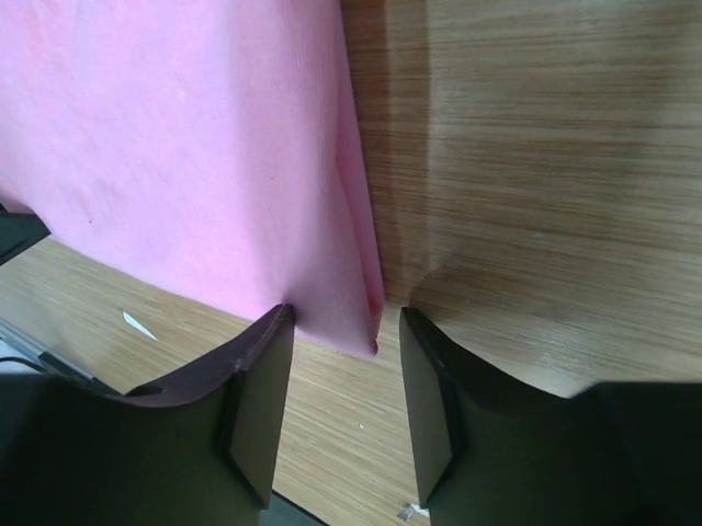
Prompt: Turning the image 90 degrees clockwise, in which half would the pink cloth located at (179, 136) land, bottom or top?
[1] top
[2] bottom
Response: 1

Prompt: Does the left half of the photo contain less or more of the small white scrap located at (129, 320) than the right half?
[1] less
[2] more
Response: 2

